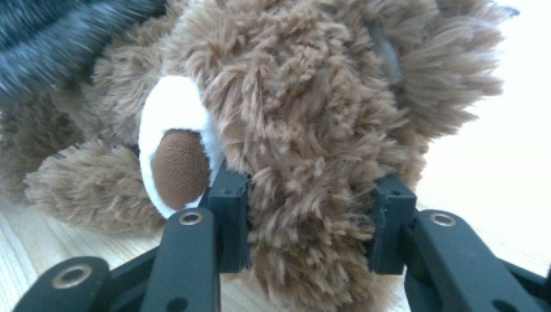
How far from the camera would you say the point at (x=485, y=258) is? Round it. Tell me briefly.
About 6 cm from the camera.

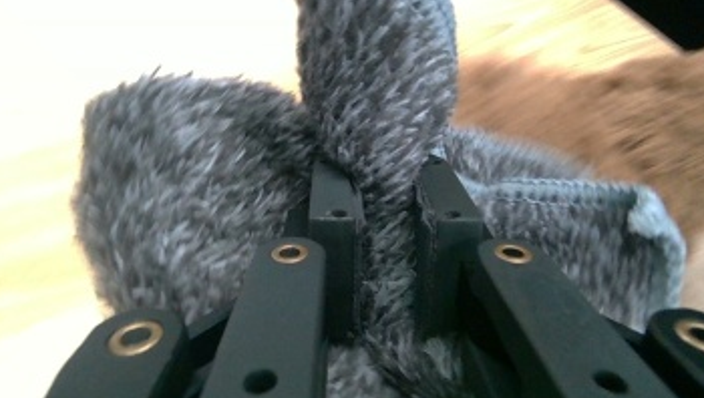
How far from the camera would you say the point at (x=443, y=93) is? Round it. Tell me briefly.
About 10 cm from the camera.

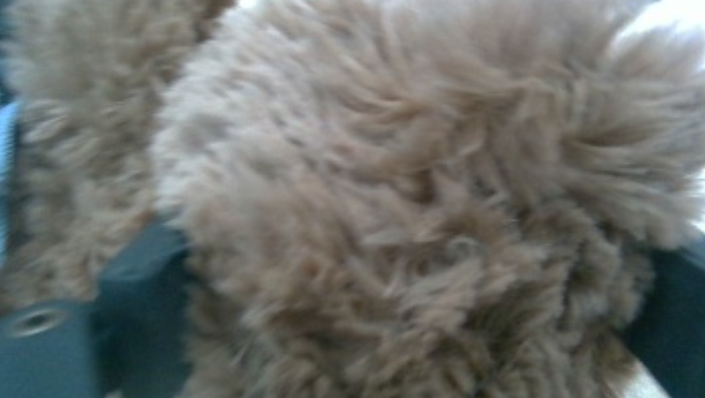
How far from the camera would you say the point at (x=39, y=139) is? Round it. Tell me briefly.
About 11 cm from the camera.

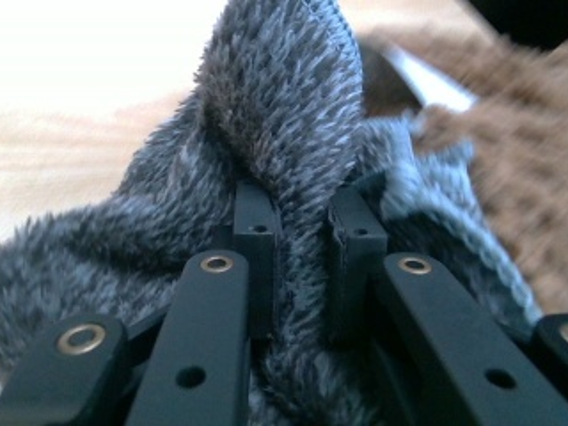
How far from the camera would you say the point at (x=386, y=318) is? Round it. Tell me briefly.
About 8 cm from the camera.

